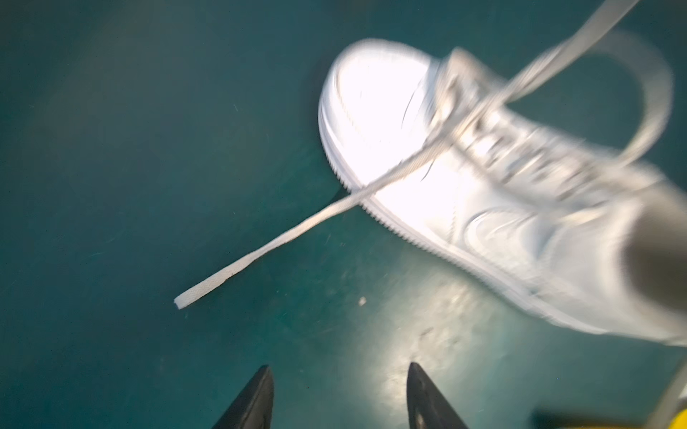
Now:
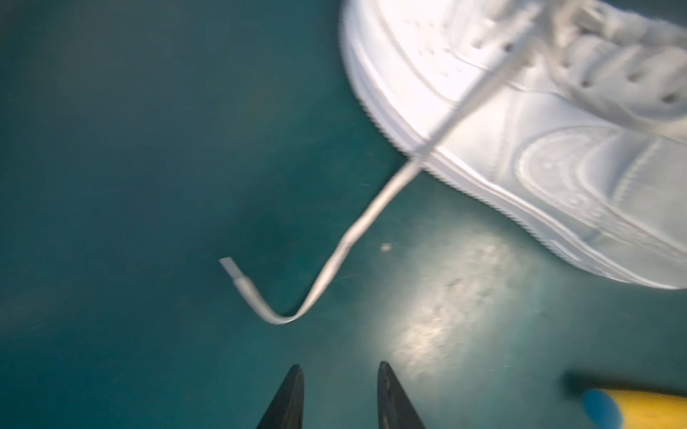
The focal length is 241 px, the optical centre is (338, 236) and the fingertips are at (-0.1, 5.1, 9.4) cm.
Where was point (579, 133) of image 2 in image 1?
[508, 213]
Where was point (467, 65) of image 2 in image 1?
[418, 155]
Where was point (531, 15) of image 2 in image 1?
[463, 120]
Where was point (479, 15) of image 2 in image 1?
[424, 118]
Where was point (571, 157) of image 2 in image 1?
[506, 231]
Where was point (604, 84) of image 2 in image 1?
[519, 180]
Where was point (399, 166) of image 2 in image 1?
[371, 228]
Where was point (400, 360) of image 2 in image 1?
[381, 412]
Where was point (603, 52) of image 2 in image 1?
[520, 153]
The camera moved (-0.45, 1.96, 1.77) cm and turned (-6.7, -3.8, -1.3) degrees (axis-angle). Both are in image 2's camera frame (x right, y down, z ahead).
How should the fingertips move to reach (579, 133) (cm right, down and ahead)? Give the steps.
Same point in image 1: (508, 213)
Lens distortion: small, but non-square pixels can throw off triangulation
Estimated depth: about 11.4 cm
Right of the camera: about 11.4 cm
Down from the camera: about -4.6 cm
Offset = (right, down, depth) - fingertips = (11.4, -4.6, 11.4) - (-0.1, 5.1, 9.4) = (11.5, -9.7, 2.0) cm
Between the fingers? no
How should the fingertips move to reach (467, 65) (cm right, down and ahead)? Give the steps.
Same point in image 1: (418, 155)
Lens distortion: small
Without the rotation = (418, 155) rotated by (6.7, 3.8, 1.3) degrees = (443, 122)
Parallax in y = 122 - 65 = 57 px
Pixels from centre = 122 - 236 = -114 px
Depth = (focal length * move down - pixels from centre * move ahead) / parallax = (241 * 1.96 - (-114) * 1.77) / 57 = (472.36 - (-201.78)) / 57 = 674.14 / 57 = 11.8 cm
Right of the camera: about 6.3 cm
Down from the camera: about -7.8 cm
Offset = (right, down, depth) - fingertips = (6.3, -7.8, 11.8) - (-0.1, 5.1, 9.4) = (6.4, -12.9, 2.4) cm
Between the fingers? no
